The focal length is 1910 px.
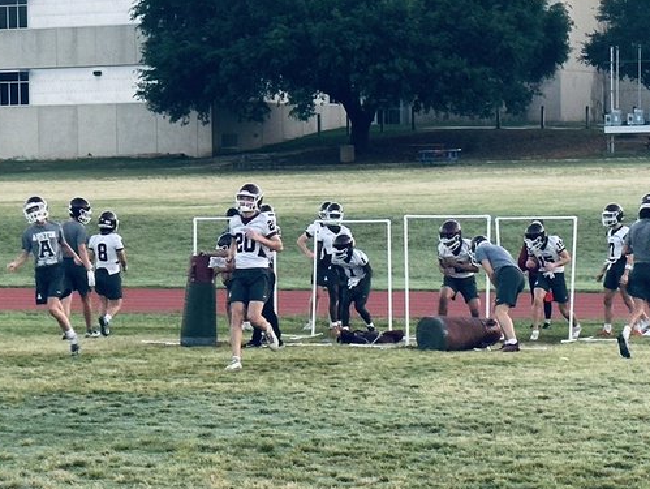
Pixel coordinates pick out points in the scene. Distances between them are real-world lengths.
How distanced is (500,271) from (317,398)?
4.82 metres

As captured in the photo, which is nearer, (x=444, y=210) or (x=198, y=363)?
(x=198, y=363)

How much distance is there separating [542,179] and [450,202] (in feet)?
34.4

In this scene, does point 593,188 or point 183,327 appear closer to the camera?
point 183,327

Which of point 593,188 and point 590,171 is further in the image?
point 590,171

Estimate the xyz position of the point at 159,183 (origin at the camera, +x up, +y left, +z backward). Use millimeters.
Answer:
(2138, 5779, -66456)

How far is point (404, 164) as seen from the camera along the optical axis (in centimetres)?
7751

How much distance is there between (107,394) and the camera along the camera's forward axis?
18690 millimetres

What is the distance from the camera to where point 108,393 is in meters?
18.8

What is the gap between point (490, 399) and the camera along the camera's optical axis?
715 inches

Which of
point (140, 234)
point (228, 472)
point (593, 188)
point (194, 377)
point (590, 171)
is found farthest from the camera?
point (590, 171)

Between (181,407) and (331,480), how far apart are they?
3.71m

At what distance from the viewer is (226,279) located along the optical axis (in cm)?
2123

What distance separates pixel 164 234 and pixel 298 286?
8487mm

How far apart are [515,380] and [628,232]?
4.22 m

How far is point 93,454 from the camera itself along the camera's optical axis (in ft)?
50.6

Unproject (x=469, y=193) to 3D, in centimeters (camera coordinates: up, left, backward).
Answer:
(144, -408, -5426)

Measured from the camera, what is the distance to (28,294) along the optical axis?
113 ft

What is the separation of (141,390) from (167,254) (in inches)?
871

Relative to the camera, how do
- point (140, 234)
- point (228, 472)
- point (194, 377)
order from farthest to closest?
point (140, 234), point (194, 377), point (228, 472)

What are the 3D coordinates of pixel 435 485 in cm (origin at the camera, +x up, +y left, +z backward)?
(-178, -82, -1418)

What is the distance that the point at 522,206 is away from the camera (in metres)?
48.6

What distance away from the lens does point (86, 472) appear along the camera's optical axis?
579 inches
